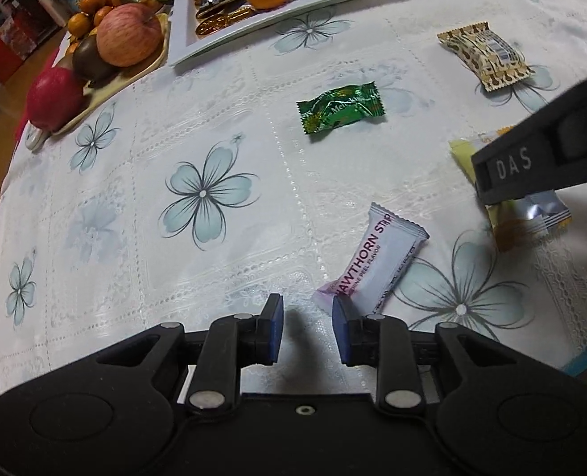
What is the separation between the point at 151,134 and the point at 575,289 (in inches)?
13.40

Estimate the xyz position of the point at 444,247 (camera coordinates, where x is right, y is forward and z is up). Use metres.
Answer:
(0.083, 0.170, -0.006)

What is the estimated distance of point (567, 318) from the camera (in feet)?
0.44

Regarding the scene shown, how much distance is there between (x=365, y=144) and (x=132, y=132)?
21.8cm

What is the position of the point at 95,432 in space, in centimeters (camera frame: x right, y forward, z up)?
(-3.7, 4.6, -3.7)

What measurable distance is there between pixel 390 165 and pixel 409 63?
0.10 m

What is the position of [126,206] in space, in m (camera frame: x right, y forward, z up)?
(-0.138, 0.249, 0.025)

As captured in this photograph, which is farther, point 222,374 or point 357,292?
point 357,292

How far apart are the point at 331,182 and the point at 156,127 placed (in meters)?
0.17

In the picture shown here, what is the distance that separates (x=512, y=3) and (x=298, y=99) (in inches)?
10.12

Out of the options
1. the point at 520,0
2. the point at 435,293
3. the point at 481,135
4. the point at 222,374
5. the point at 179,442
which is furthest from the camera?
the point at 520,0

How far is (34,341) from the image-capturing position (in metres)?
0.23

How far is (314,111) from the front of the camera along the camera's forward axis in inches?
8.54

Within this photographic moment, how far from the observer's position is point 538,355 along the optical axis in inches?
5.29

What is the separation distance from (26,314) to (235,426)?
0.33 meters

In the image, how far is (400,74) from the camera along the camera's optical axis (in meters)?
0.22

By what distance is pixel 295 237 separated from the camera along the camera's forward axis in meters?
0.20

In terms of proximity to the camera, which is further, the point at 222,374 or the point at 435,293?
the point at 435,293

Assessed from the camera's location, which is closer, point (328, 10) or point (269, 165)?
point (269, 165)

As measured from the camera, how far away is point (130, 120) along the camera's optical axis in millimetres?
289

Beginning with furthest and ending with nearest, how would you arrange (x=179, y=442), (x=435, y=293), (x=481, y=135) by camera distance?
1. (x=481, y=135)
2. (x=435, y=293)
3. (x=179, y=442)

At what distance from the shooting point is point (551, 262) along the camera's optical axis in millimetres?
148

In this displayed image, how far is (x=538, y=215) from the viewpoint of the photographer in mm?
146
